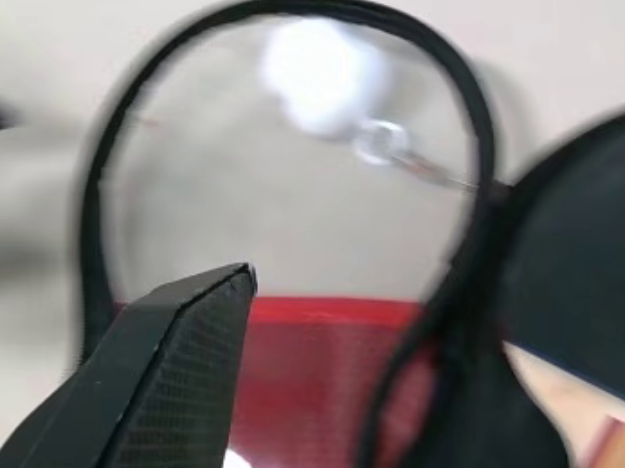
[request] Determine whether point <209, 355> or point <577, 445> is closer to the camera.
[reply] point <209, 355>
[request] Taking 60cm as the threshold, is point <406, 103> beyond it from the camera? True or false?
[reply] false
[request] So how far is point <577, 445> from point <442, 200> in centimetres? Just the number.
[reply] 11.3
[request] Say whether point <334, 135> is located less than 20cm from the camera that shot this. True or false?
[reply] false
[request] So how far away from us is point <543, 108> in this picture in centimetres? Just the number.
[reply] 30.8
